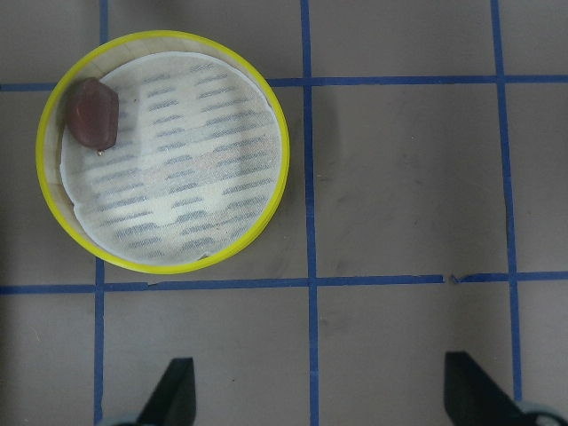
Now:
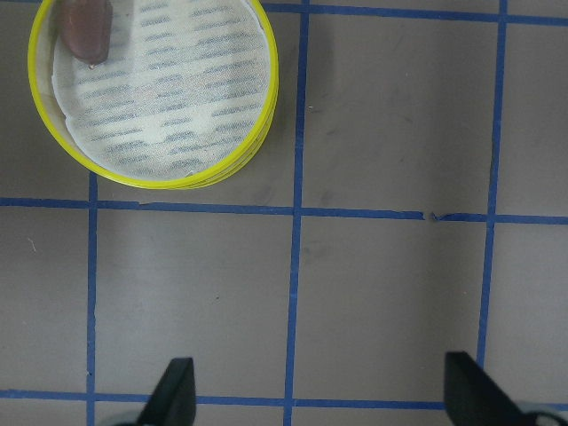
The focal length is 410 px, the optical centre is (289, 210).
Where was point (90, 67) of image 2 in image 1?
[99, 153]
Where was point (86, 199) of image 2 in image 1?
[93, 283]
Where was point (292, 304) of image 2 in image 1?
[313, 383]
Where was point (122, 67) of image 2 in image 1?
[131, 151]
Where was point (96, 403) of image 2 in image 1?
out of view
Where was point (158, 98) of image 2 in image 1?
[168, 179]
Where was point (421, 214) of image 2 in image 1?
[440, 277]
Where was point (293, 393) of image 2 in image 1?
out of view
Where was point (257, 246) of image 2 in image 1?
[273, 321]
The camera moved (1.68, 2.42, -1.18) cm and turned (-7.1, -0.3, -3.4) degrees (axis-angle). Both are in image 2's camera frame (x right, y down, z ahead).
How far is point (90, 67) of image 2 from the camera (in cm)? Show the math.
Match in image 1: (99, 153)
Lens distortion: small
Corrected for the turn = (99, 153) rotated by (7.1, 0.3, 3.4) degrees = (102, 89)
Shift in y = 89 - 67 = 22 px
Pixels from centre = 89 - 210 = -121 px
Depth = (focal length * move down - pixels from centre * move ahead) / shift = (410 * 2.42 - (-121) * (-1.18)) / 22 = (992.2 - 142.78) / 22 = 849.42 / 22 = 38.6 cm
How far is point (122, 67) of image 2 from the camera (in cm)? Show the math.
Match in image 1: (131, 151)
Lens distortion: small
Corrected for the turn = (131, 151) rotated by (7.1, 0.3, 3.4) degrees = (135, 89)
Shift in y = 89 - 67 = 22 px
Pixels from centre = 89 - 210 = -121 px
Depth = (focal length * move down - pixels from centre * move ahead) / shift = (410 * 2.42 - (-121) * (-1.18)) / 22 = (992.2 - 142.78) / 22 = 849.42 / 22 = 38.6 cm
